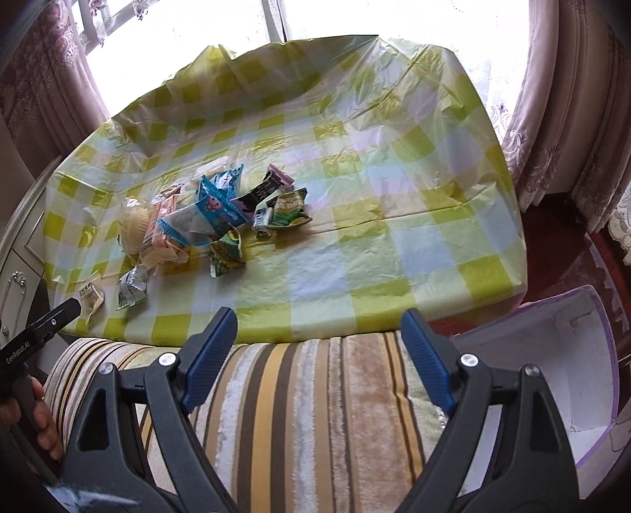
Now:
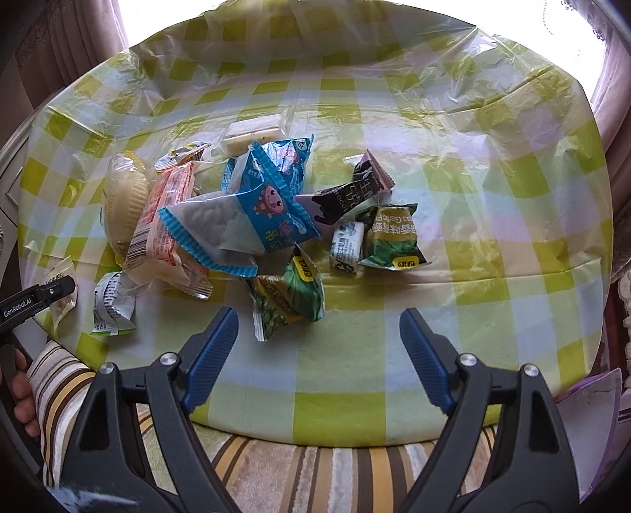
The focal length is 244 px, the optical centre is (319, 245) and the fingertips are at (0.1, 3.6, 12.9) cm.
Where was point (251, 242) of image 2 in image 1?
[206, 227]
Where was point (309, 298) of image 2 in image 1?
[236, 248]
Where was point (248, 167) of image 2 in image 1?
[200, 189]
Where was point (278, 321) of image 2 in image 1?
[222, 265]
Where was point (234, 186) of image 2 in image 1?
[197, 202]
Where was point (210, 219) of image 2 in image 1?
[184, 219]
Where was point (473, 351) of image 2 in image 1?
[355, 271]
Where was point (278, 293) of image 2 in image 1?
[222, 250]
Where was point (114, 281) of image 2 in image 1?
[132, 271]
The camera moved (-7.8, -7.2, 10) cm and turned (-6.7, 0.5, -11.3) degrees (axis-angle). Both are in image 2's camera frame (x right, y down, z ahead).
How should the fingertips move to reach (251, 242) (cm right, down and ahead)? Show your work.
Match in image 1: (206, 227)
Lens distortion: too large to triangulate
Estimated depth ~ 14.3 cm
Right of the camera = (x - centre x) * depth / focal length = (251 - 319) * 14.3 / 244 = -4.0 cm
Down from the camera = (y - centre y) * depth / focal length = (242 - 245) * 14.3 / 244 = -0.2 cm
From the fingertips = (right, down, depth) - fingertips = (-4.0, -0.2, 14.3) - (0.1, 3.6, 12.9) = (-4.1, -3.8, 1.4) cm
Between the fingers? no
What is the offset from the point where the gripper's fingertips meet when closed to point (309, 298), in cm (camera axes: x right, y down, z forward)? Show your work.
Match in image 1: (236, 248)
Lens distortion: small
Without the rotation = (236, 248) rotated by (6.7, -0.5, 11.3) degrees = (237, 203)
Parallax in y = 203 - 298 = -95 px
Pixels from centre = 203 - 245 = -42 px
Depth = (focal length * move down - pixels from centre * move ahead) / parallax = (244 * (-7.2) - (-42) * 10) / (-95) = (-1756.8 - (-420)) / (-95) = -1336.8 / (-95) = 14.1 cm
Right of the camera = (x - centre x) * depth / focal length = (309 - 319) * 14.1 / 244 = -0.6 cm
Down from the camera = (y - centre y) * depth / focal length = (298 - 245) * 14.1 / 244 = 3.1 cm
From the fingertips = (right, down, depth) - fingertips = (-0.6, 3.1, 14.1) - (0.1, 3.6, 12.9) = (-0.7, -0.5, 1.2) cm
Between the fingers? maybe
